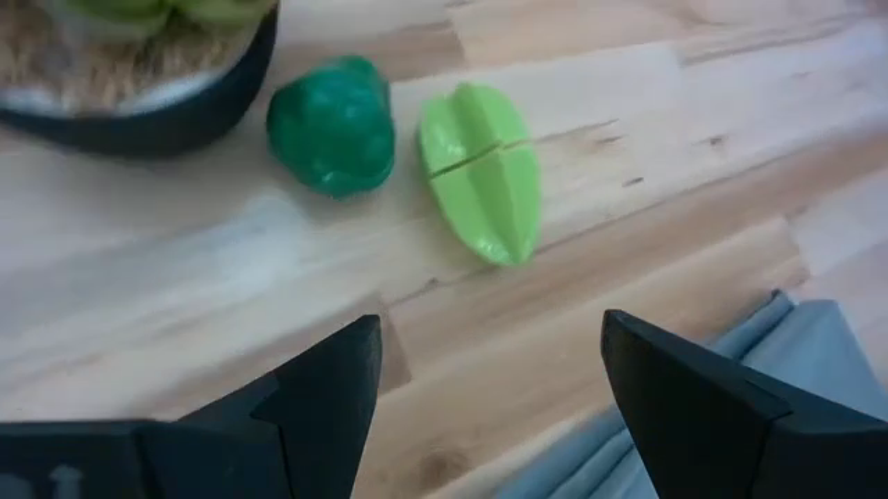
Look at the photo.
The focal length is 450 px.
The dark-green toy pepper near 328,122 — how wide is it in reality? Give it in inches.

approx. 1.8 in

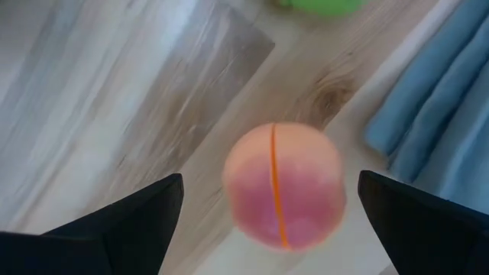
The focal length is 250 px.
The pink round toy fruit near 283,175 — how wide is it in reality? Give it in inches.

approx. 1.7 in

